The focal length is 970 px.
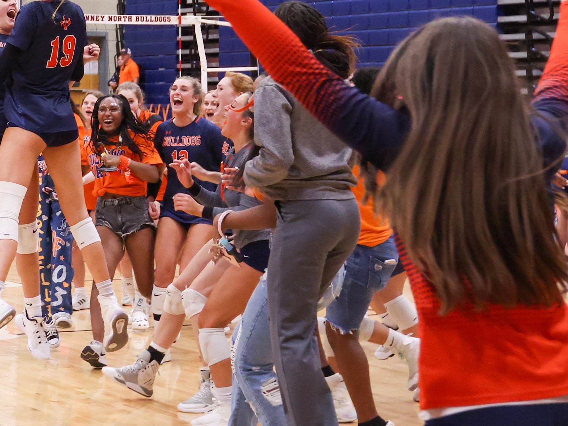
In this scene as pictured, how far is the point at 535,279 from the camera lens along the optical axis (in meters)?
1.83

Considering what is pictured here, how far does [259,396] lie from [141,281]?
11.0 ft

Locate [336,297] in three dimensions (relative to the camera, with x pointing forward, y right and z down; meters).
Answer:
(4.41, 0.24, 0.38)

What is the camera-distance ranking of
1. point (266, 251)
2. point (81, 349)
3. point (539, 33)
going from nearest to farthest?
point (266, 251)
point (81, 349)
point (539, 33)

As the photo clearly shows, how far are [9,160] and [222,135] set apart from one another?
1683mm

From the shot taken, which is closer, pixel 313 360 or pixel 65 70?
pixel 313 360

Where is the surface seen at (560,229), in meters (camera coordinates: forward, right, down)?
(7.20, 2.06, 0.12)

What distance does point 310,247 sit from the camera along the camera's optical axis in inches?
133

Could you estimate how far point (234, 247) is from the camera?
13.6 ft

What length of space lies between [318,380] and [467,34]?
1.85 metres

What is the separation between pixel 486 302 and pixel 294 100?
68.5 inches

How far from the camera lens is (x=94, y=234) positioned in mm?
5479

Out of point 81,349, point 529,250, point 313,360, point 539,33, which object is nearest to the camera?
point 529,250

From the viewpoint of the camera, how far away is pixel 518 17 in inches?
509

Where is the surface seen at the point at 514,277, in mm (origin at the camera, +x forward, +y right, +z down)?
(1815, 430, 119)

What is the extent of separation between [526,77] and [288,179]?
9580 mm

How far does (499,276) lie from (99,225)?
17.4 feet

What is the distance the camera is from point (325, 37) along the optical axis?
3555 millimetres

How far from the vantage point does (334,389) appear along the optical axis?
531 centimetres

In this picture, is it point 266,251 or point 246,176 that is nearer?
point 246,176

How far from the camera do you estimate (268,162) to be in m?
3.40

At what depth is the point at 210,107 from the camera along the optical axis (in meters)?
6.78

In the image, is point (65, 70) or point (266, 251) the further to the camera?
point (65, 70)
